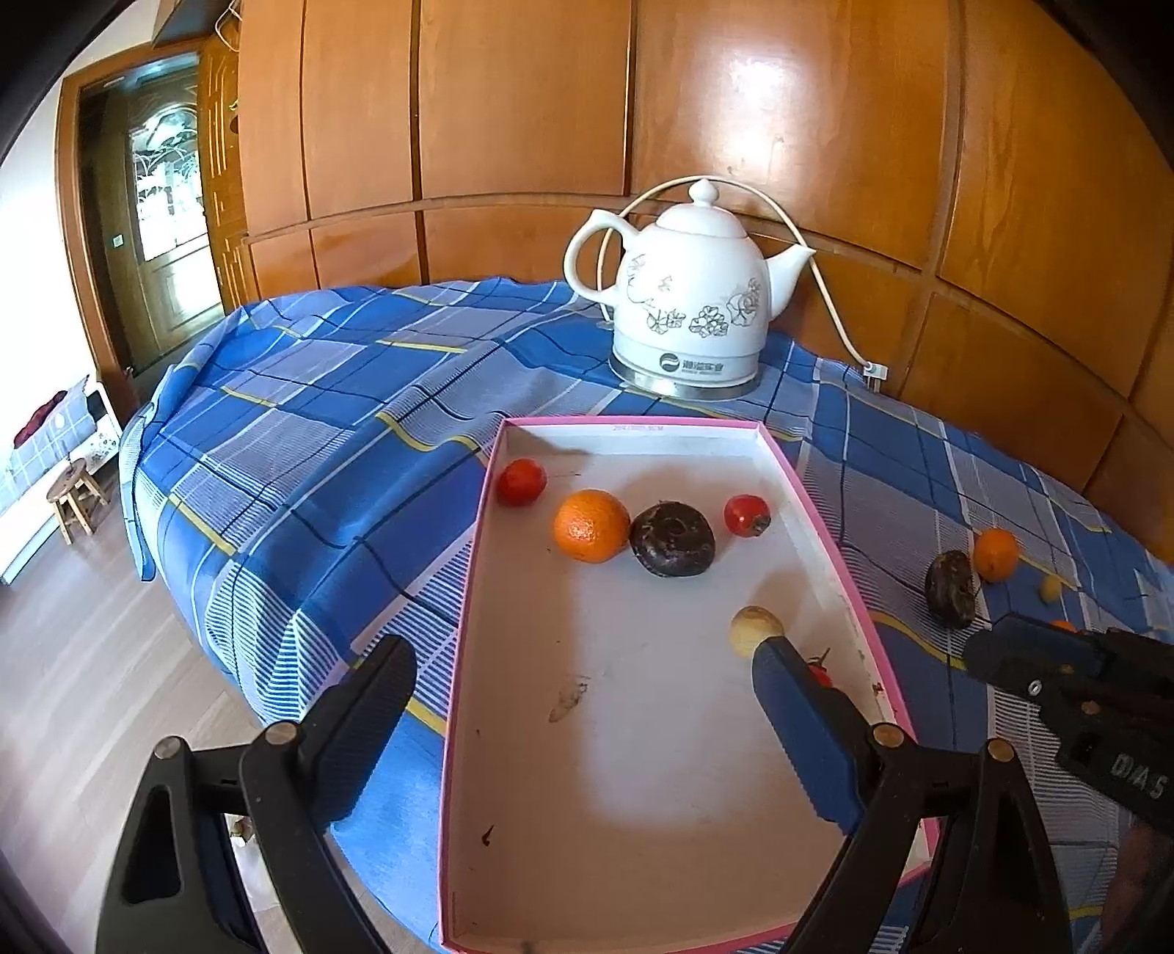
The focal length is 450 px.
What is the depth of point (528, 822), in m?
0.144
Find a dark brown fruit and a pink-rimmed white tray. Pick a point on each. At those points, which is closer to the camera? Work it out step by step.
Dark brown fruit: pixel (672, 538), depth ≈ 22.8 cm
Pink-rimmed white tray: pixel (661, 793), depth ≈ 15.4 cm
Comparison: 15.4 < 22.8
Answer: pink-rimmed white tray
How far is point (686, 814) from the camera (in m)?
0.146
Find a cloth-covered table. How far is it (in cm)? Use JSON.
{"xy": [309, 412], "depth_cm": 38.1}
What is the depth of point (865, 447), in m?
0.342
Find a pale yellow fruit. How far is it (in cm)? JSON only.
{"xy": [756, 628], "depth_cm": 18.7}
